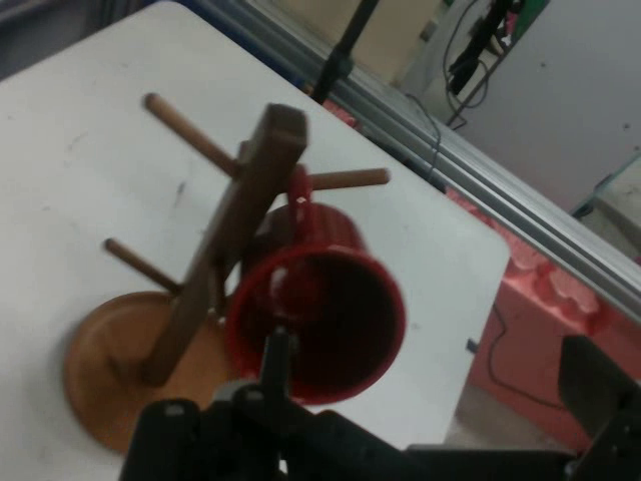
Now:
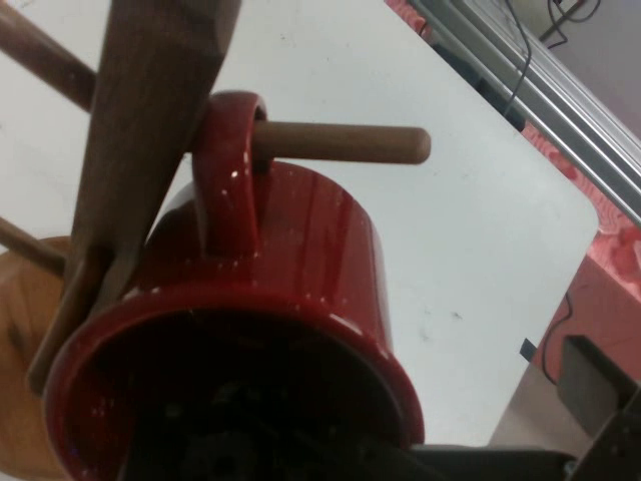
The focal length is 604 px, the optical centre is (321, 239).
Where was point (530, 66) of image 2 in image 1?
[441, 144]
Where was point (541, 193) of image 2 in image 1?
[464, 235]
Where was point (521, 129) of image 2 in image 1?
[444, 192]
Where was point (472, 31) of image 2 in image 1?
[393, 123]
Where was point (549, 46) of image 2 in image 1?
[453, 128]
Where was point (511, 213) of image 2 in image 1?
[444, 251]
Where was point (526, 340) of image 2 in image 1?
[469, 339]
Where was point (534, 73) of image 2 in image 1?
[445, 149]
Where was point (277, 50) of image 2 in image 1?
hidden
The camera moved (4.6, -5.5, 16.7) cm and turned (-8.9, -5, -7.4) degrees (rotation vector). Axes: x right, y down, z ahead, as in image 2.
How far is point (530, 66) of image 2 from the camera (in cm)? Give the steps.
In image 1: (441, 144)
Lens distortion: small
Corrected for the turn = (441, 144) rotated by (8.9, 5, 7.4) degrees = (521, 63)
Shift in x = 521 − 530 = -9 px, too small to triangulate
Depth by eye ≈ 79.1 cm
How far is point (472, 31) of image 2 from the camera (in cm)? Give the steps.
In image 1: (393, 123)
Lens distortion: small
Corrected for the turn = (393, 123) rotated by (8.9, 5, 7.4) degrees = (473, 34)
Shift in y = 34 − 31 = 3 px, too small to triangulate
Depth by eye ≈ 80.0 cm
